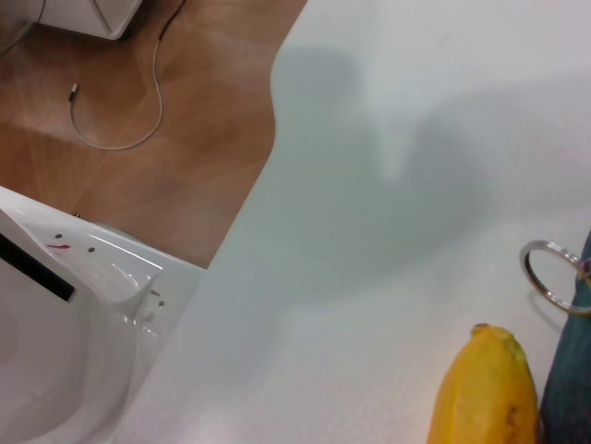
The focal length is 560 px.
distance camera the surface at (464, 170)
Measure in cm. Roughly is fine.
About 28 centimeters
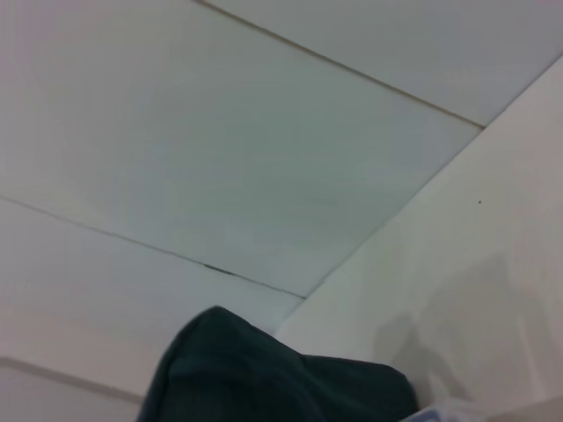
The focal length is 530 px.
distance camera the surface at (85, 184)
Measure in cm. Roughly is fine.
About 53 centimeters
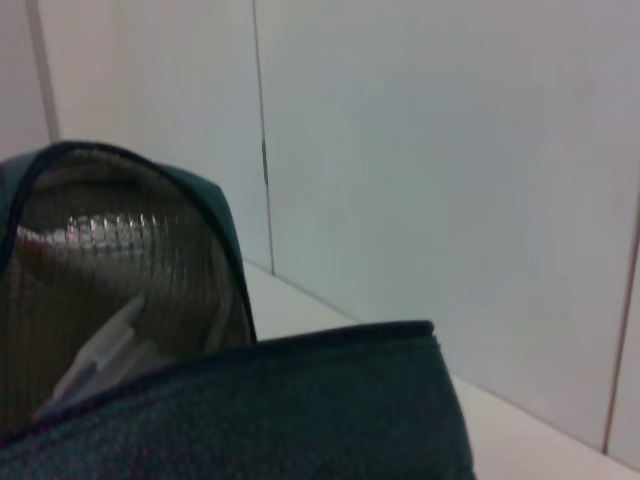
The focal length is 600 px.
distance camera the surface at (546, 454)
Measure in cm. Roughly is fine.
About 36 centimeters
